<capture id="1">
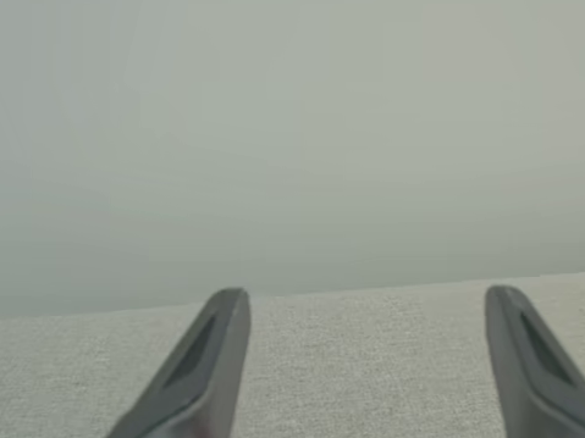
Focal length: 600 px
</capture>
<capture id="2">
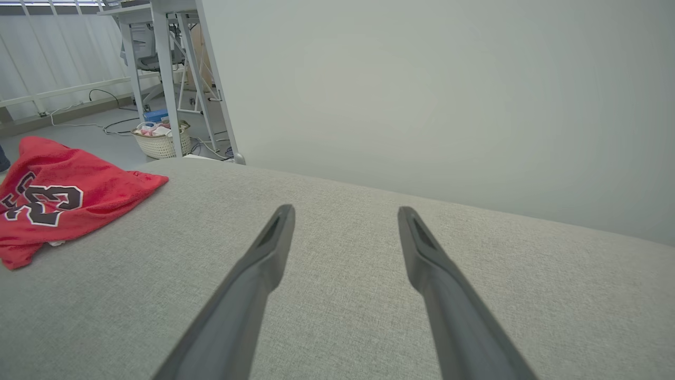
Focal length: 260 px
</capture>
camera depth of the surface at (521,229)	14.7 inches
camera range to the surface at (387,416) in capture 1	12.3 inches
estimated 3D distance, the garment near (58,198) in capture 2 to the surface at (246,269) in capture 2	18.3 inches
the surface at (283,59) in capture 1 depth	22.5 inches
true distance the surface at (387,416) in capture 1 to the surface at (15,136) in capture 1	18.7 inches
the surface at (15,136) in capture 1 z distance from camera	24.0 inches
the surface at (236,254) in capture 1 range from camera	26.3 inches
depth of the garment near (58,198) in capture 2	13.9 inches
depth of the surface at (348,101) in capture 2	24.3 inches
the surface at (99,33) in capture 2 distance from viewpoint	95.4 inches
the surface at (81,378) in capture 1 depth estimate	14.1 inches
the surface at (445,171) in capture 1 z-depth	24.4 inches
